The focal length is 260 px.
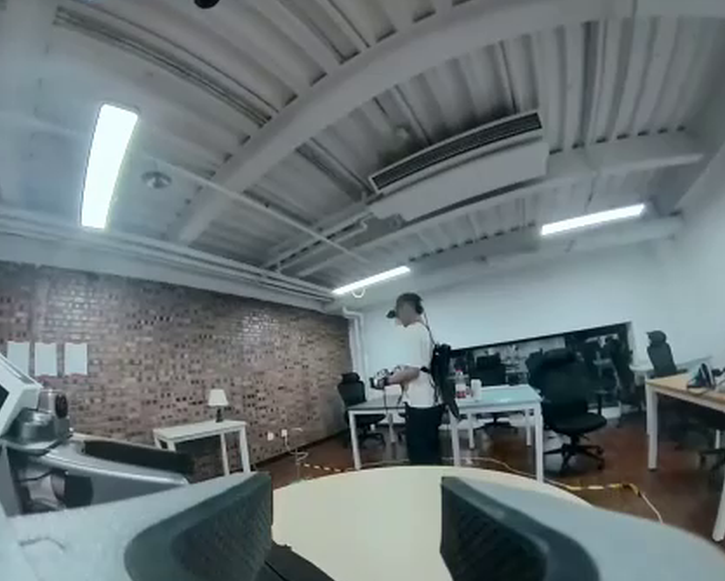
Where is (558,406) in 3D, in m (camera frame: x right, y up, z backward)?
(2.001, -1.074, -2.103)

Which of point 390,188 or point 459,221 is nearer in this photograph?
point 390,188

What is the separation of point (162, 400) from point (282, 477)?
1.625m

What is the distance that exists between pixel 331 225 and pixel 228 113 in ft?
5.071

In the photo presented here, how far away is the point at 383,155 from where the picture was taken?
2.369m

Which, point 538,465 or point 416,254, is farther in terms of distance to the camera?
point 416,254

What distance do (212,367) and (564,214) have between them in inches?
206.06

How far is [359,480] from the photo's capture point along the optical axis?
2.534 feet

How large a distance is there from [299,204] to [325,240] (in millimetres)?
497

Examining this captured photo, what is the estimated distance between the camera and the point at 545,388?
7.490 feet

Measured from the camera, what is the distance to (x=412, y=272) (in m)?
4.366

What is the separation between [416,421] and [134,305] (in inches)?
117.65

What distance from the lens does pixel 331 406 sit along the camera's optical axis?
4359 millimetres

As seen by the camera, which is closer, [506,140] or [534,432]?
[506,140]

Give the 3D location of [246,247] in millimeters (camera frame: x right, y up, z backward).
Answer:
(-1544, 606, -3388)

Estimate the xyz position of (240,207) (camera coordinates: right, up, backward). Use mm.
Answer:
(-1264, 905, -2643)

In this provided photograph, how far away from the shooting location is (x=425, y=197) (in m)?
2.436

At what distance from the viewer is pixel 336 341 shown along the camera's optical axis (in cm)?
497.8

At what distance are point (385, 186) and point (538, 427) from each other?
2347mm

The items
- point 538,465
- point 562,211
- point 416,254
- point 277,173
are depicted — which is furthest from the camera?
point 416,254

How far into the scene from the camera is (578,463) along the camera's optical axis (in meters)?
1.712

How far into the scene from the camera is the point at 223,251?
10.960 feet

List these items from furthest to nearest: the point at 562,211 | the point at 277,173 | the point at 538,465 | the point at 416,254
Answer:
the point at 416,254 → the point at 562,211 → the point at 277,173 → the point at 538,465
